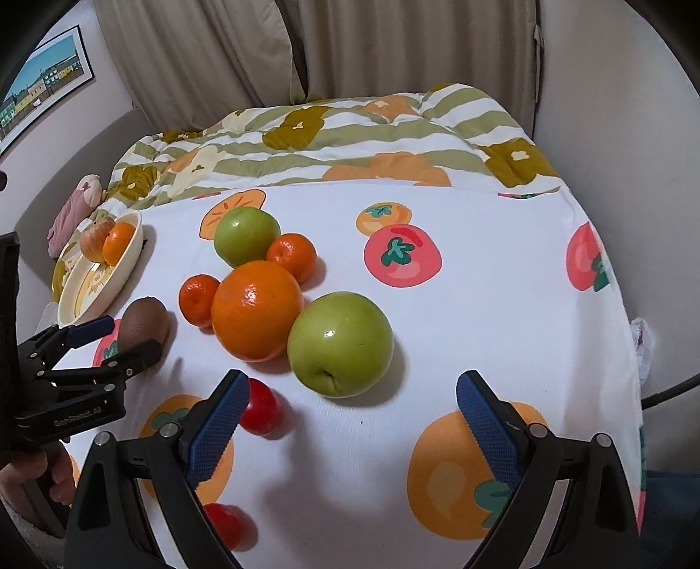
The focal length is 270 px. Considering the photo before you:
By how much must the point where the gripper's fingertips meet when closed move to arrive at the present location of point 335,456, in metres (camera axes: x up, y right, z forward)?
(-0.051, -0.009, 0.002)

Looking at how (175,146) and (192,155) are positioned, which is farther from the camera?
(175,146)

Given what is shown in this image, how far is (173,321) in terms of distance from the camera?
0.659 feet

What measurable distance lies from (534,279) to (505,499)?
15.2 cm

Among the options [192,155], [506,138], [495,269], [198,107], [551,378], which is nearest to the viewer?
[551,378]

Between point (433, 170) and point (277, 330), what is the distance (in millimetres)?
535

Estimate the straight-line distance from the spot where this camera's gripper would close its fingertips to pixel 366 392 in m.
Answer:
0.03

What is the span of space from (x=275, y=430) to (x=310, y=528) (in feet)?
0.21

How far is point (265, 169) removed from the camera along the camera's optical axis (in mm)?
689

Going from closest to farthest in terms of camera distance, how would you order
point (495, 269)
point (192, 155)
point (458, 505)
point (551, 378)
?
point (458, 505), point (551, 378), point (495, 269), point (192, 155)

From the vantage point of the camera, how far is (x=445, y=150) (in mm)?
546

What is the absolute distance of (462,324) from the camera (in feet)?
0.53

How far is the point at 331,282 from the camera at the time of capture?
19.6 cm

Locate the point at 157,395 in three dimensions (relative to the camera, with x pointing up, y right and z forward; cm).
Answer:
(-7.7, -15.4, 16.3)

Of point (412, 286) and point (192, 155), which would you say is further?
point (192, 155)

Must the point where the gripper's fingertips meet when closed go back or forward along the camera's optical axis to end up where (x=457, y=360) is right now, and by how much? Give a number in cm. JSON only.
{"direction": "forward", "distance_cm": 2.1}

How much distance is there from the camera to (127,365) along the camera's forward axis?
126mm

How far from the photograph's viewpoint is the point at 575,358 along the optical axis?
12.5 centimetres

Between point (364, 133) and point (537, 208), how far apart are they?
0.58m

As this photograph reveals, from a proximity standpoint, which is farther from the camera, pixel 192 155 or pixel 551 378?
pixel 192 155

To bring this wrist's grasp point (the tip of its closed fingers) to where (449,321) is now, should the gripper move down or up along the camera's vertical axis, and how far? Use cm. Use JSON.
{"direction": "up", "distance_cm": 2.2}

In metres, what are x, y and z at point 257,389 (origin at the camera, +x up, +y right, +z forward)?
(-0.049, -0.050, 0.134)

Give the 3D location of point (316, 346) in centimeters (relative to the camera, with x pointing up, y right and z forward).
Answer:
(-2.2, -1.6, 12.1)

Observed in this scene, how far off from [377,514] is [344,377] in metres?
0.08

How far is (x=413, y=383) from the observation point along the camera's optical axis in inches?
5.81

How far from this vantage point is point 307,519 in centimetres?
11.1

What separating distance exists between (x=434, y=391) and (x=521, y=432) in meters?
0.08
